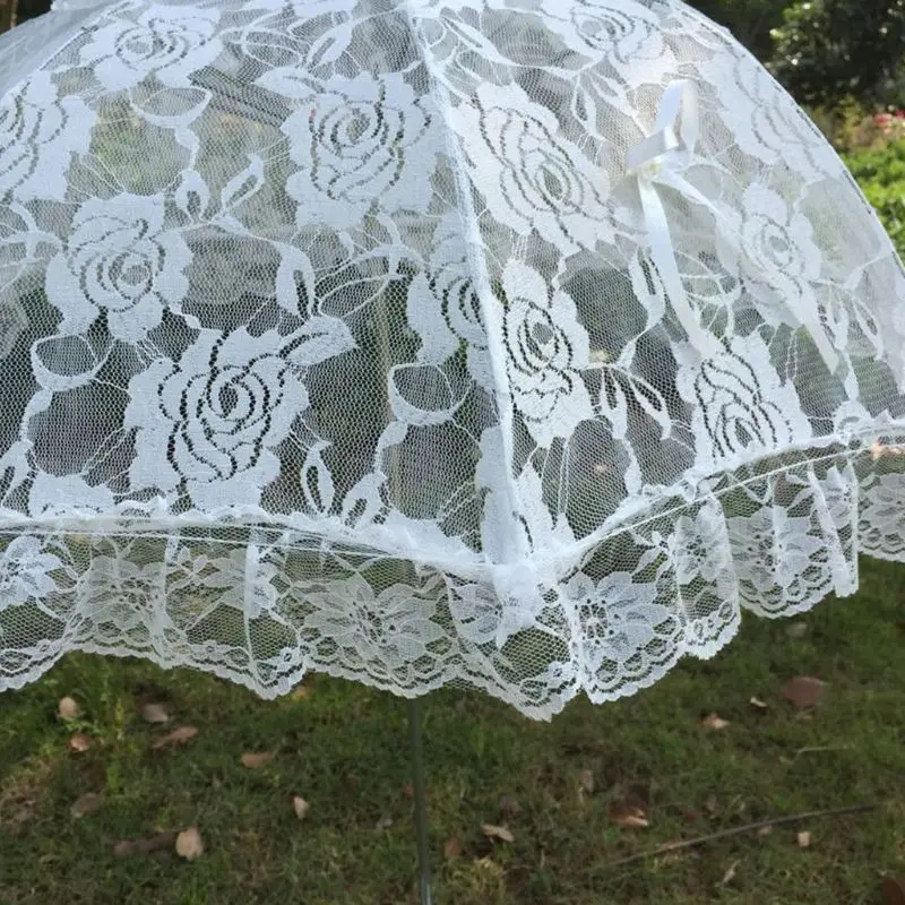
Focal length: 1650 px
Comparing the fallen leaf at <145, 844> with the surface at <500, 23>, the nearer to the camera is the surface at <500, 23>.
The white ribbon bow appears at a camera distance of 90.8 cm.
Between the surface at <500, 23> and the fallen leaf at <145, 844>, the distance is 76.6 cm.
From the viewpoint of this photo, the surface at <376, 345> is 86.5 cm away.
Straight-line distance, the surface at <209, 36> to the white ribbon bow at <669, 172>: 26.9 cm.
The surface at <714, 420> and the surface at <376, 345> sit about 18.6 cm from each other.
